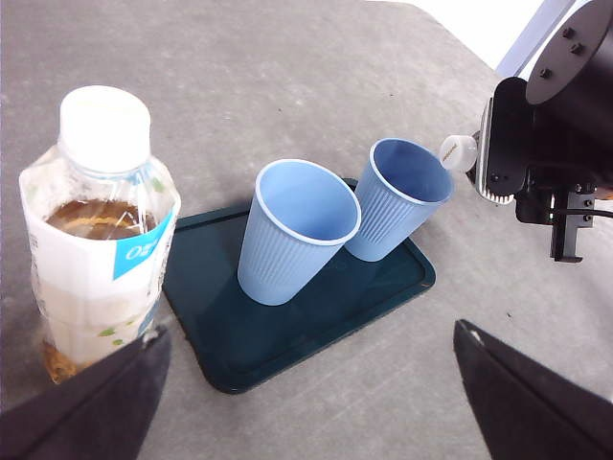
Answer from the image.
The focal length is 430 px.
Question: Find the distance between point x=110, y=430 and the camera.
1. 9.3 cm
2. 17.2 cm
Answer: 1

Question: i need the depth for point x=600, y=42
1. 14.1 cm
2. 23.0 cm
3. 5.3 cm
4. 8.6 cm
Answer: 2

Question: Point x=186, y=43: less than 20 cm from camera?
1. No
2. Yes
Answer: 1

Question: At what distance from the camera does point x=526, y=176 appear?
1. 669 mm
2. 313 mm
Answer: 2

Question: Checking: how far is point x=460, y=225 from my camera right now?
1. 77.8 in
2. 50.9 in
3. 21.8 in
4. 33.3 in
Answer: 3

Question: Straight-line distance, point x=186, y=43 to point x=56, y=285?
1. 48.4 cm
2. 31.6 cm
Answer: 1

